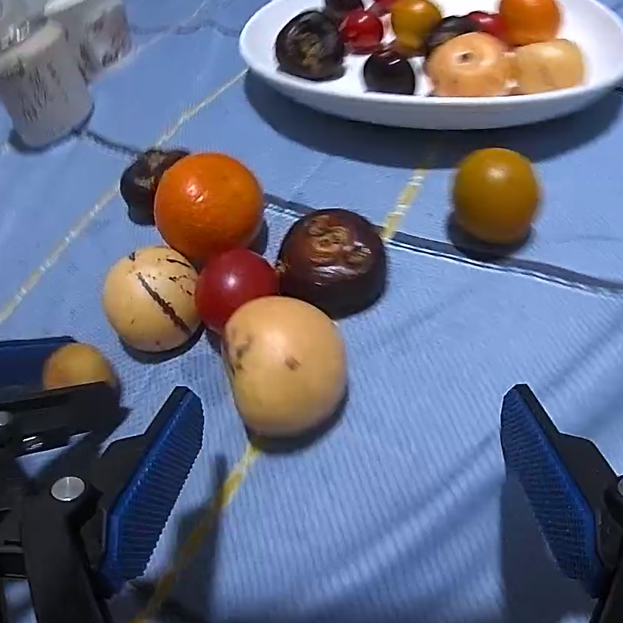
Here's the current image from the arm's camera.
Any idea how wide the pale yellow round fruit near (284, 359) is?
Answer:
3.4 centimeters
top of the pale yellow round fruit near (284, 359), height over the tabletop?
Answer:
3.6 centimeters
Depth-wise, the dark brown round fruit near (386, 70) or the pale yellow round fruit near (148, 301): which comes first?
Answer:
the pale yellow round fruit
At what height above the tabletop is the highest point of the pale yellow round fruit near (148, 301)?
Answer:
3.2 centimeters
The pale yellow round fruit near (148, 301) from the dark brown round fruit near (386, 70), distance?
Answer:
16.3 centimeters
